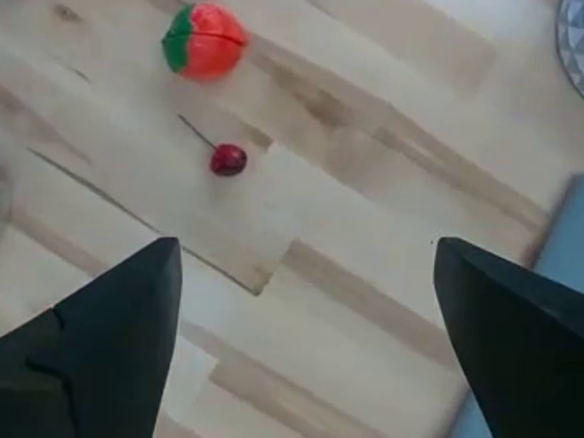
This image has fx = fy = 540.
Grasp planning: width of the red-and-green strawberry at pixel 206,38?
=> 4.3 cm or so.
Quick one: depth of the red-and-green strawberry at pixel 206,38?
=> It's roughly 30.2 cm from the lens.
